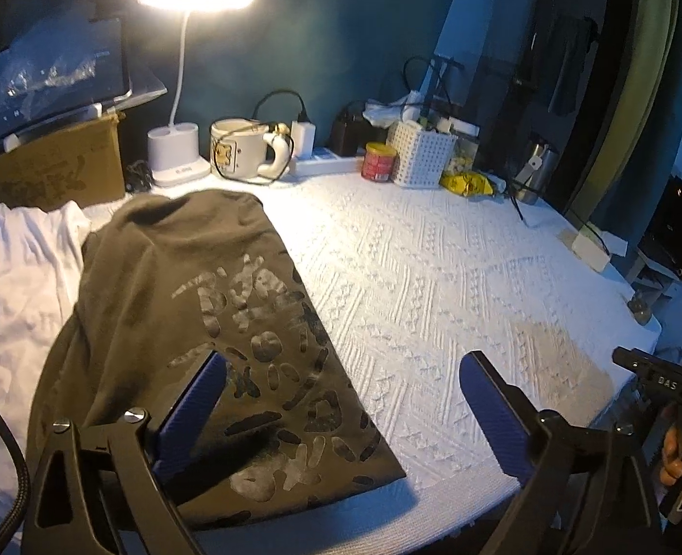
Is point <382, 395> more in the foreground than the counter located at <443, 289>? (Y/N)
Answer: Y.
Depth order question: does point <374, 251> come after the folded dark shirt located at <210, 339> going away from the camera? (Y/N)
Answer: Y.
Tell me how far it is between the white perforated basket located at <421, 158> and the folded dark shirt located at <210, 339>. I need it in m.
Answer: roughly 0.45 m
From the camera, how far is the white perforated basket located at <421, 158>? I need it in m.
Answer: Close to 0.49 m.
